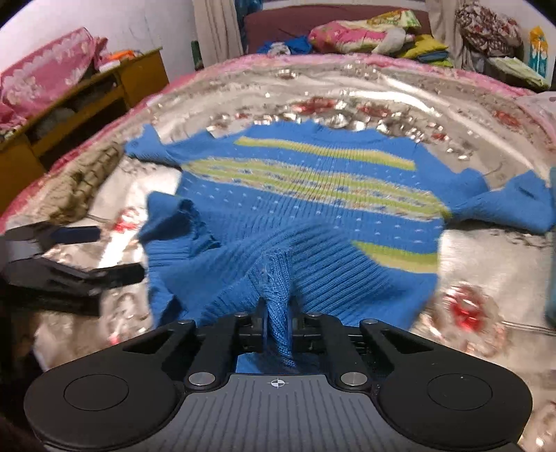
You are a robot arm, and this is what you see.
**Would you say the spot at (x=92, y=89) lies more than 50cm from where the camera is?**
Yep

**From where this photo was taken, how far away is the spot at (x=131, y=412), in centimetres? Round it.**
Roughly 4cm

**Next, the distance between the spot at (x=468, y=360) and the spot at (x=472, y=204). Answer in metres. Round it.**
Roughly 0.23m

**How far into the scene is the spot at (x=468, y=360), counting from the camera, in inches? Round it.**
Roughly 2in

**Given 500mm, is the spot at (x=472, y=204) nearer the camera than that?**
Yep

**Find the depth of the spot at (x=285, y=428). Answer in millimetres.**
Roughly 42mm

